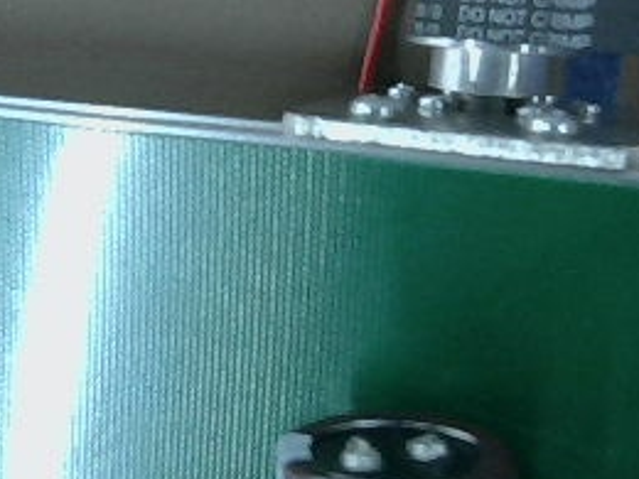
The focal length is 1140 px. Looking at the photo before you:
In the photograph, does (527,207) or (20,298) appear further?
(20,298)

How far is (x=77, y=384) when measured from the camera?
0.566ft

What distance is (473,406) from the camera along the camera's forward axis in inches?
6.25

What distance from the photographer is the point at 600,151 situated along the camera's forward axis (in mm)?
148

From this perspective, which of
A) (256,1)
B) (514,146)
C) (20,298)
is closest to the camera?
(514,146)

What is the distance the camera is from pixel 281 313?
163 millimetres

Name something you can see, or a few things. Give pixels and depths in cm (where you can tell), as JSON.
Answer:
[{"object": "small toothed pulley", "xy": [500, 30], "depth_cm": 16.9}, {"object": "red wire", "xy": [389, 3]}]

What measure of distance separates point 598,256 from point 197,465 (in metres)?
0.066

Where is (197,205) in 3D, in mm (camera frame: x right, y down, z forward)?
(-17, -5, 163)

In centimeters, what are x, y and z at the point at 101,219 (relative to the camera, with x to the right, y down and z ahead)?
(-3.2, -0.3, 16.7)

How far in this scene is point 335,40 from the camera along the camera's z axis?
8.69 inches

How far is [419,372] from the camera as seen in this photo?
0.160 meters

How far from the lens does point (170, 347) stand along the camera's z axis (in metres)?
0.168

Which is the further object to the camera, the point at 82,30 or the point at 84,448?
the point at 82,30

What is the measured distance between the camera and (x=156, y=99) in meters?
0.231

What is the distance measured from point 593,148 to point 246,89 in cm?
9.4

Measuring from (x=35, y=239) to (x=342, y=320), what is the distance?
0.048 meters
